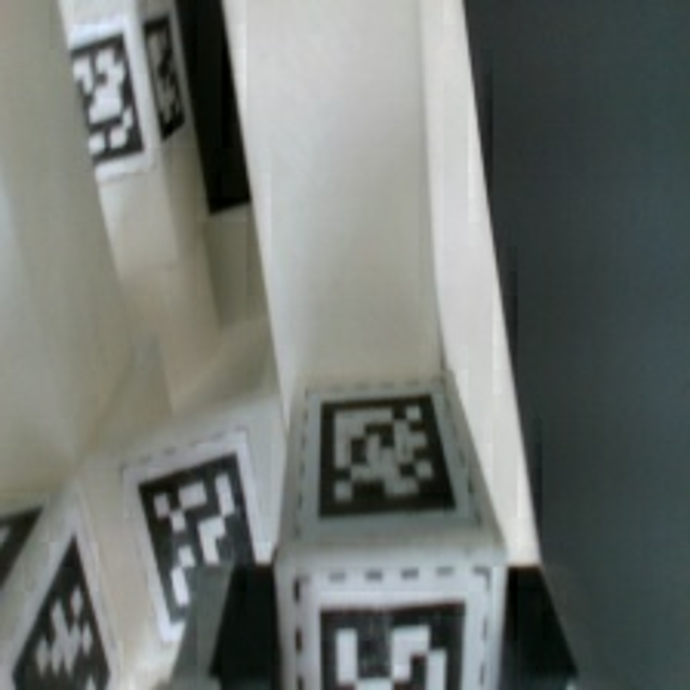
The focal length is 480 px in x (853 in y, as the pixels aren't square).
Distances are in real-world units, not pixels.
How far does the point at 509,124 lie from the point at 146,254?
0.13m

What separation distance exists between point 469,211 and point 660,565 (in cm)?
15.2

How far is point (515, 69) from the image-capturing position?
176 mm

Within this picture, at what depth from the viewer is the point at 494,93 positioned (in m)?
0.18

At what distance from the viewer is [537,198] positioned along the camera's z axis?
0.19 metres

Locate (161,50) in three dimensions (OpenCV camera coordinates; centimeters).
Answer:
(-5.9, -5.1, 15.4)

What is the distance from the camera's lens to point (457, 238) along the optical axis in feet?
0.52

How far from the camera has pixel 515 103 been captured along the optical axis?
179 millimetres

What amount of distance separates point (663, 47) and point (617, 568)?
13.0 centimetres

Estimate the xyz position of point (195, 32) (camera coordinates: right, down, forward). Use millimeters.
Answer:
(-54, -60, 170)

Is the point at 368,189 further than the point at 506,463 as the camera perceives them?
No

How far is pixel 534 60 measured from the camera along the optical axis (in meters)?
0.18

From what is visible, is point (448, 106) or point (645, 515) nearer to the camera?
point (448, 106)

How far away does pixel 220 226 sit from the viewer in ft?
0.55

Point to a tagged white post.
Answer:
[383, 463]

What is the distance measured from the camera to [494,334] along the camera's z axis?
0.17 meters

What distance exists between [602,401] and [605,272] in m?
0.03

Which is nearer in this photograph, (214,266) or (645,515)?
(214,266)
